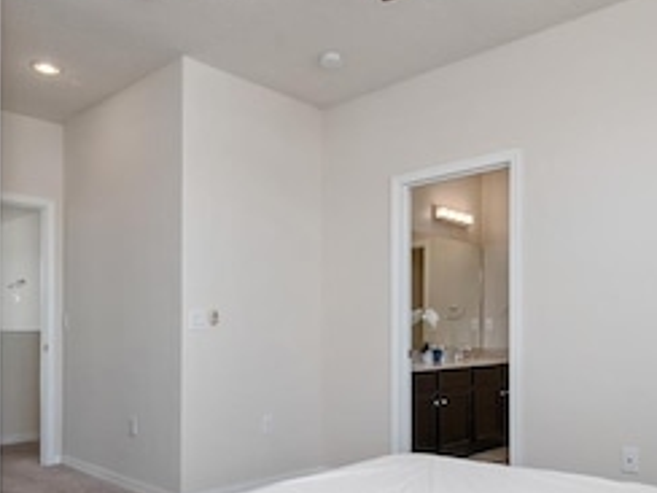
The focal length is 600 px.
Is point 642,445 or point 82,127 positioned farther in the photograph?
point 82,127

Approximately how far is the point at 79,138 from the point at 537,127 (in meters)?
3.20

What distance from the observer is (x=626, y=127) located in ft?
9.96

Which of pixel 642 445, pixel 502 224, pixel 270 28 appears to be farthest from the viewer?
pixel 502 224

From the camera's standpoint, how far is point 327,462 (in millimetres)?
4087

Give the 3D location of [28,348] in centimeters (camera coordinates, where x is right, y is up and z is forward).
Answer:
(-272, -97, 530)

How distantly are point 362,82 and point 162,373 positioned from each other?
2.23 metres

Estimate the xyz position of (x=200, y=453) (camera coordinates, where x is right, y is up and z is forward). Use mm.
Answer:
(-767, -1261, 3443)

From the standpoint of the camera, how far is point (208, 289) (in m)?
3.63

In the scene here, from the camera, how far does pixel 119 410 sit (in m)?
3.88

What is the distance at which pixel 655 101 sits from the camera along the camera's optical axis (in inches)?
116

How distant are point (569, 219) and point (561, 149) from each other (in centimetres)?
37

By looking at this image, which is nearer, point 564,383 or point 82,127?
point 564,383

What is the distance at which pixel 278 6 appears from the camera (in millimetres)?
3131

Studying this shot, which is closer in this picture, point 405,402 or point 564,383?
point 564,383

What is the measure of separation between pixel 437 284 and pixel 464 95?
231cm

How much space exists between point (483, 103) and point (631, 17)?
0.82 metres

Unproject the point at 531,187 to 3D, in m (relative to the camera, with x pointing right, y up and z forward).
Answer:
(1.09, 0.28, 3.32)

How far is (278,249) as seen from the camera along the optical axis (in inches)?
161

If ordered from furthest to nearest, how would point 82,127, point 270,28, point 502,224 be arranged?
point 502,224, point 82,127, point 270,28

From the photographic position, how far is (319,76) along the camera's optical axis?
396 cm

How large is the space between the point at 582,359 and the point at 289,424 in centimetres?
195

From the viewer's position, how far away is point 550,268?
319 centimetres
